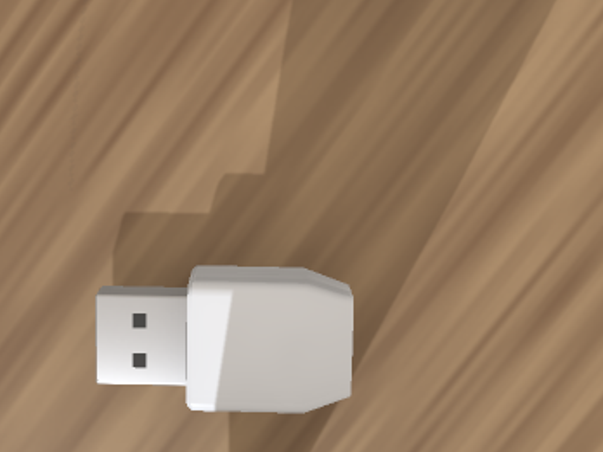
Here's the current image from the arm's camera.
Question: What's the range from the camera to the point at (x=233, y=262)? Report lengths in cm.
Answer: 12.3 cm

Question: So how far is the plug near (x=233, y=338) from the point at (x=233, y=262)? Report lengths in cm.
Answer: 1.3 cm

Question: i need the depth for the plug near (x=233, y=338)
Report lengths in cm.
Answer: 11.4 cm

